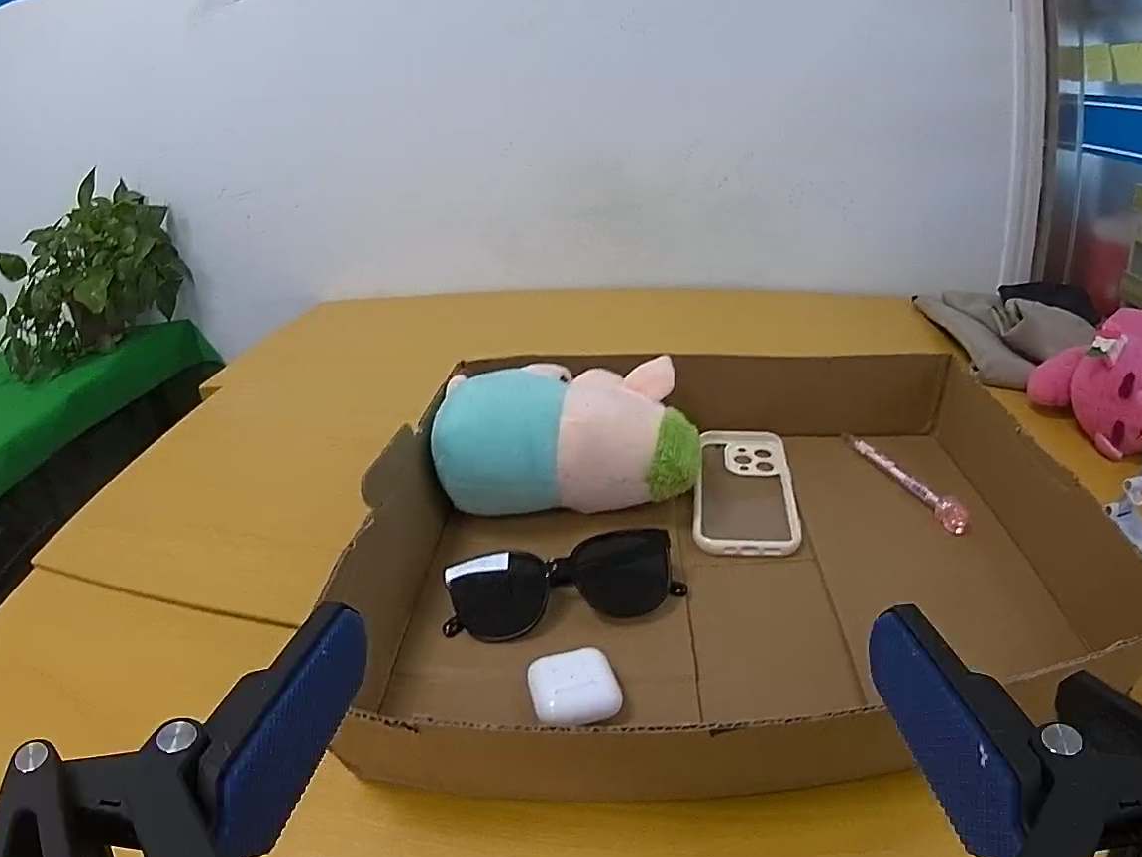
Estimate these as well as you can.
<question>Report the longest visible dimension of the plush toy at x=519, y=440. In centimetres, please. Roughly is fine. Just the number.</question>
<answer>19</answer>
<question>Please determine how far apart the shallow cardboard box at x=745, y=682 and the plush toy at x=519, y=440 are. In centimetres, please. Roughly is fine. Just the number.</question>
<answer>21</answer>
<question>is the plush toy at x=519, y=440 over 5 cm wide</question>
<answer>Yes.</answer>
<question>Which of the shallow cardboard box at x=745, y=682 and the green fuzzy tuft at x=674, y=467 is the camera farther from?</question>
<answer>green fuzzy tuft</answer>
